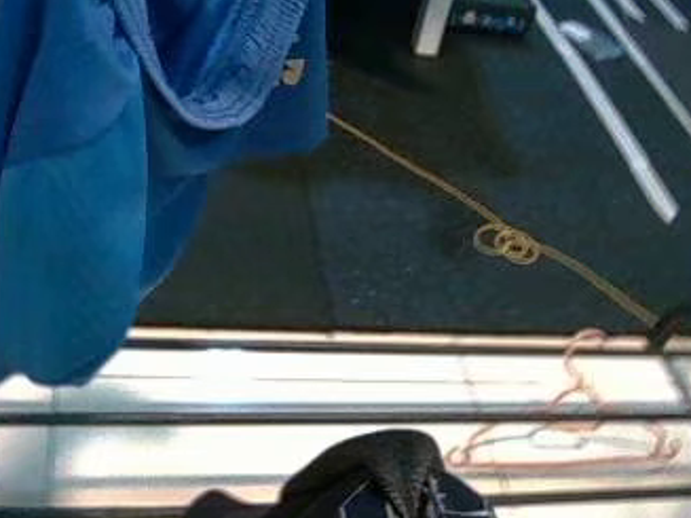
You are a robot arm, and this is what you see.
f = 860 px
Query: Compute the depth of the spot at 360,461 in camera coordinates.
A: 0.056 m
B: 0.109 m
Result: B: 0.109 m
Query: Camera distance of the spot at 419,390?
A: 1.163 m
B: 2.416 m
C: 0.560 m
Result: A: 1.163 m
Query: Which is closer to where the photo was taken from, the spot at 687,307 or the spot at 184,100?
A: the spot at 687,307
B: the spot at 184,100
Result: B: the spot at 184,100
Query: What is the distance between the camera and the spot at 637,404?
A: 2.109 m
B: 1.242 m
Result: B: 1.242 m
Query: How far back from the lens is the spot at 470,286?
A: 1.334 m
B: 2.112 m
Result: A: 1.334 m
